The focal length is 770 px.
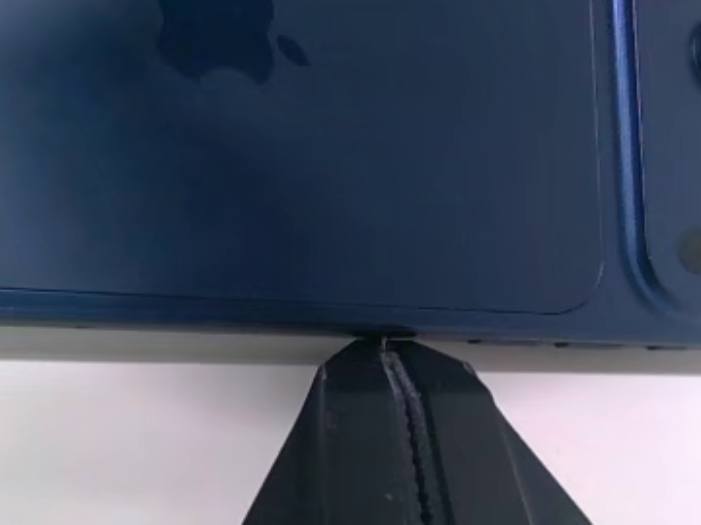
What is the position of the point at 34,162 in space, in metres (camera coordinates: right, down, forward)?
(-0.036, -0.011, 0.086)

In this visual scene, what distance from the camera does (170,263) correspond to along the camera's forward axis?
0.288ft

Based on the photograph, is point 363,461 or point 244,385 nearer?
point 363,461

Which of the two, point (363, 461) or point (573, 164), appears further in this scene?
point (573, 164)

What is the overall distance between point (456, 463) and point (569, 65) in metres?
0.068

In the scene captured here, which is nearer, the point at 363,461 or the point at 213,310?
the point at 363,461

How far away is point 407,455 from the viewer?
0.220ft

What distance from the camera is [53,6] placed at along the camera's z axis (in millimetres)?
91

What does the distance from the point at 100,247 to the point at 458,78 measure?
5.2cm

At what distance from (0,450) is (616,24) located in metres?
0.101

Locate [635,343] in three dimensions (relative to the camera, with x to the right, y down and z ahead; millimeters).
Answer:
(39, 11, 107)

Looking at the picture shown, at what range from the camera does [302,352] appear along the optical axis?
9.4cm

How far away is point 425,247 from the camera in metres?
0.097

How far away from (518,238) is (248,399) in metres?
0.041

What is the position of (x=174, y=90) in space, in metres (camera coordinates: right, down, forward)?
(-0.021, -0.020, 0.092)

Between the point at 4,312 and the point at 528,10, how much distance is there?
0.264ft

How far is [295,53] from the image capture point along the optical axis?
0.097 metres

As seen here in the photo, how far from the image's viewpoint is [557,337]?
10.0 centimetres

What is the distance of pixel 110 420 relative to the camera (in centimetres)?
8.8

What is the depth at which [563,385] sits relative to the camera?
10.9 cm
